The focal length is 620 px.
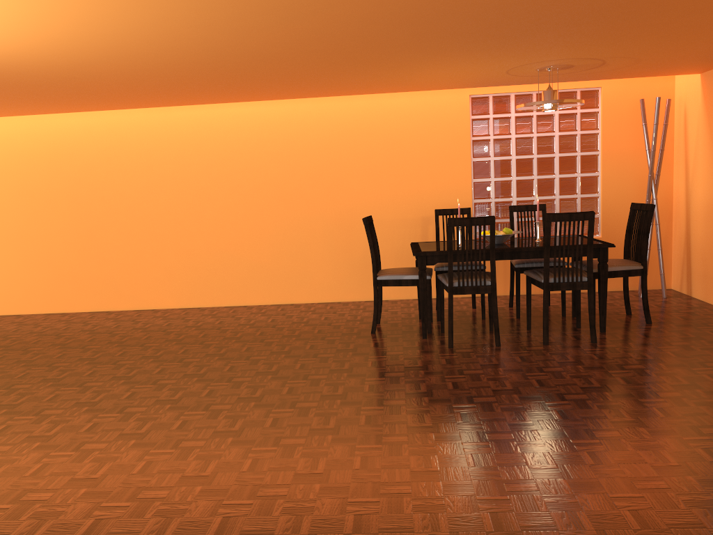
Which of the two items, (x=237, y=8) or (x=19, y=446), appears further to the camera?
(x=19, y=446)

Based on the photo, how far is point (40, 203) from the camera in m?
5.52

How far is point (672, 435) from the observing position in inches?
94.4

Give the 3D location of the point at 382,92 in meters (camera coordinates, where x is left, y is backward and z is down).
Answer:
(-0.20, -4.74, -1.34)

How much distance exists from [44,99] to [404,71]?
2.49m

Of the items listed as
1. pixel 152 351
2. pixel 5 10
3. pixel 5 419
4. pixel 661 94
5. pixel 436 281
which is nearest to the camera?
pixel 5 10

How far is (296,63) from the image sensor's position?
11.3 ft

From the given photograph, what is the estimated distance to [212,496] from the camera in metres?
2.11

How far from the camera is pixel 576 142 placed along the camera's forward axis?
5.18 metres

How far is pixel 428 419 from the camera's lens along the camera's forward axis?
269 cm

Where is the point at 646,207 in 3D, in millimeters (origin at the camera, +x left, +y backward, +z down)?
(-1929, -4107, -396)

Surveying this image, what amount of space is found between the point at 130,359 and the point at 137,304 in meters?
1.76

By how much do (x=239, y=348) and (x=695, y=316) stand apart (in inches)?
123

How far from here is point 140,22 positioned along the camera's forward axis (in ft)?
8.11

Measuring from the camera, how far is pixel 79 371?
3.71 meters

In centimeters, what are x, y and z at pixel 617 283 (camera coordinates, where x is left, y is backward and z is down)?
(-224, -531, 14)

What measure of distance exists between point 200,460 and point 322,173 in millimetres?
3334

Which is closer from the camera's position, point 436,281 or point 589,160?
point 436,281

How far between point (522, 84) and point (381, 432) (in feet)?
10.5

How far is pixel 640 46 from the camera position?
3476 mm

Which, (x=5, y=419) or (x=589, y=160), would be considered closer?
(x=5, y=419)

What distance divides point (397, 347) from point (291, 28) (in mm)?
2014

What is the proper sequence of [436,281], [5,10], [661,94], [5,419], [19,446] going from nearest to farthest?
[5,10]
[19,446]
[5,419]
[436,281]
[661,94]
